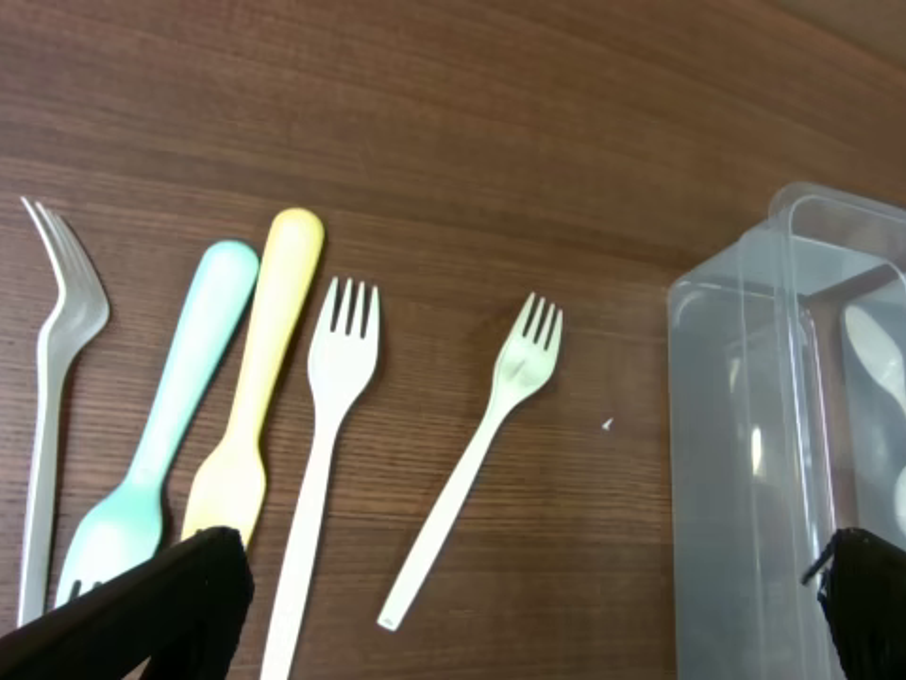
<question>In this wrist-camera shot, is the pale blue handle at (223, 284) to the right or the left of the white fork at (525, 365)?
A) left
B) right</question>
<answer>A</answer>
<question>For a robot that picked up the pale blue handle at (223, 284), which way would it carry it to reach the white spoon at (876, 350), left or right in the frame?
A) left
B) right</question>
<answer>B</answer>
<question>Left or right: which way does the white fork at (525, 365) travel to reach the yellow handle at (295, 238) in this shot?
A) right
B) left</question>
<answer>B</answer>
<question>the spot where the yellow plastic utensil at (231, 480) is: what camera-relative move (left/right, up/down, forward/back) gets the white spoon at (876, 350) there?
A) left 0.325 m; up 0.048 m; back 0.141 m
B) right 0.325 m; down 0.048 m; back 0.141 m
C) left 0.325 m; down 0.048 m; back 0.141 m
D) right 0.325 m; up 0.048 m; back 0.141 m</question>
<answer>C</answer>
<question>Can you confirm whether the pale blue handle at (223, 284) is narrower than 0.04 m?
A) Yes
B) No</question>
<answer>A</answer>
